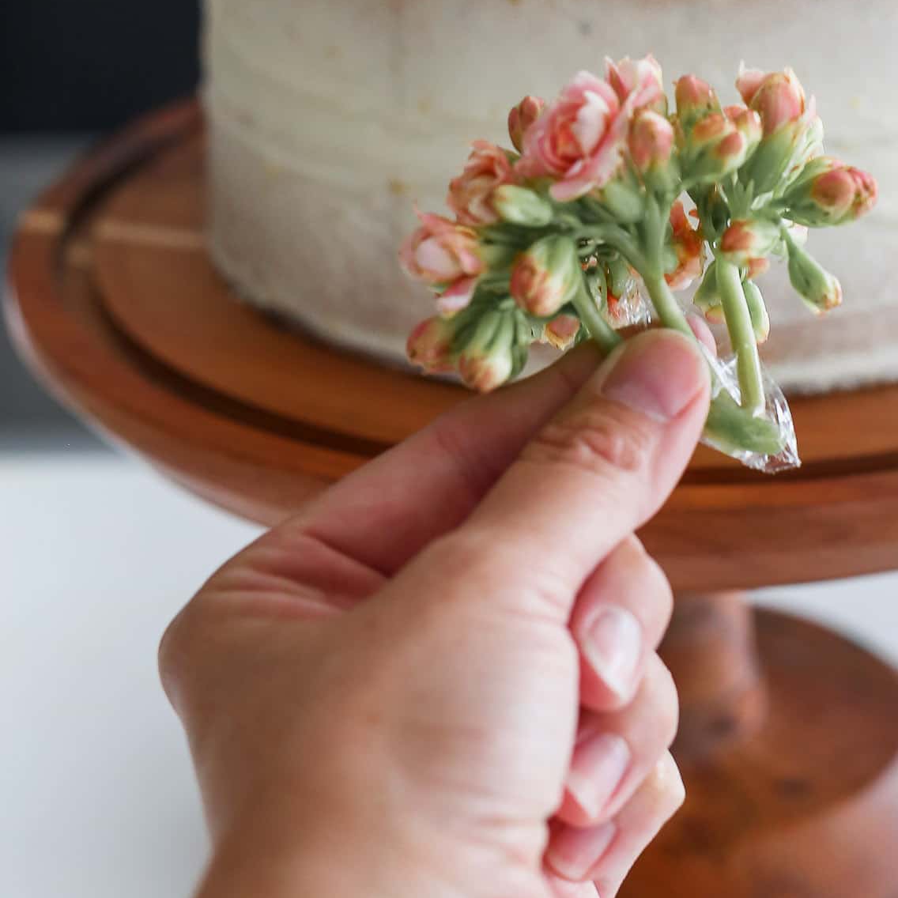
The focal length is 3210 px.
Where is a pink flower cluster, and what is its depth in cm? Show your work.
Position in the image: (628, 219)
Endpoints: (412, 276), (859, 170)
Span in the image = sqrt((859 - 412)**2 + (276 - 170)**2) = 459 px
Physical span ~ 5.6 cm
Distance from the camera = focal length * physical span / span in the image = 3210 * 5.6 / 459 = 39.2 cm
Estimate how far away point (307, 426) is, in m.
0.534
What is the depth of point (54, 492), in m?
0.724
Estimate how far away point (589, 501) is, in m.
0.392
